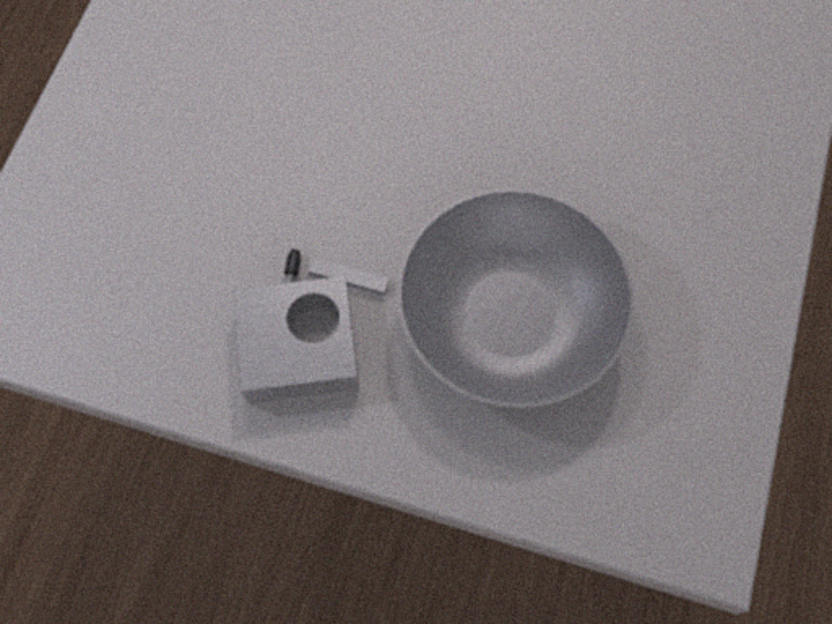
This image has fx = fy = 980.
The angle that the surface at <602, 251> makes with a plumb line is 28 degrees.
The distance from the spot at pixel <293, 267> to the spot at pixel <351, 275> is 47mm.
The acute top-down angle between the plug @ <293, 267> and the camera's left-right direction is 83 degrees.
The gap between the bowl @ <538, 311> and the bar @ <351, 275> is 28mm.
